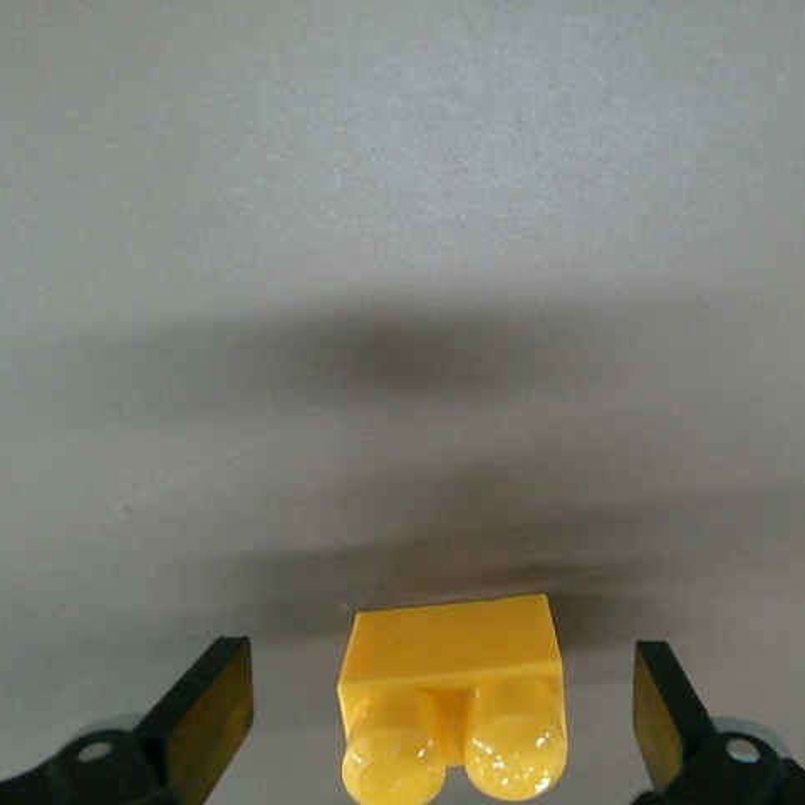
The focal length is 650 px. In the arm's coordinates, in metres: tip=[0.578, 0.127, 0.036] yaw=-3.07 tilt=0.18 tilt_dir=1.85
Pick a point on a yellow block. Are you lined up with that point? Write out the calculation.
Yellow block: pixel (448, 653)
Where the gripper would land: (448, 569)
Error right in the picture ≈ 0.000 m
Error up in the picture ≈ -0.012 m
Picture right, in the arm's axes = (cos(yaw), sin(yaw)) = (cos(-3.07), sin(-3.07)) = (-0.997, -0.072)
Picture up, in the arm's axes = (-sin(yaw), cos(yaw)) = (0.072, -0.997)
Move = error right × picture right + error up × picture up = 0.000 × (-0.997, -0.072) + (-0.012) × (0.072, -0.997) = (-0.001, 0.012) m
New position = tip + move = (0.578, 0.127) + (-0.001, 0.012) = (0.577, 0.139) m
Length of the move = √((-0.001)² + 0.012²) = 0.012 m
Lined up (within 0.02 m)? 0.012 < 0.02, so yes
